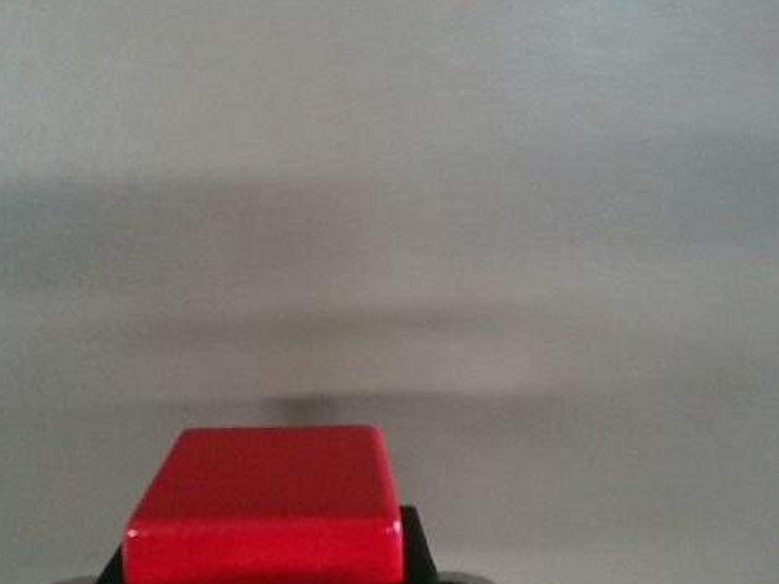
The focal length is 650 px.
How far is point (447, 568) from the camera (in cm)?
19.9
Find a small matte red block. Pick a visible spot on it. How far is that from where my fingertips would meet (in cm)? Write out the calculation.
Where the fingertips would meet: at (280, 540), depth ~ 16.4 cm
Small matte red block: at (261, 547), depth ~ 11.5 cm
Ahead = object depth - fingertip depth = 11.5 - 16.4 = -4.9 cm
Right of the fingertips ~ 0.0 cm
Down from the fingertips ~ -1.7 cm
Total distance = sqrt(ahead**2 + right**2 + down**2) = sqrt((-4.9)**2 + 0.0**2 + (-1.7)**2) = 5.2 cm
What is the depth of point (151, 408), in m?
0.187
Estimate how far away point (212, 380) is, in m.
0.184
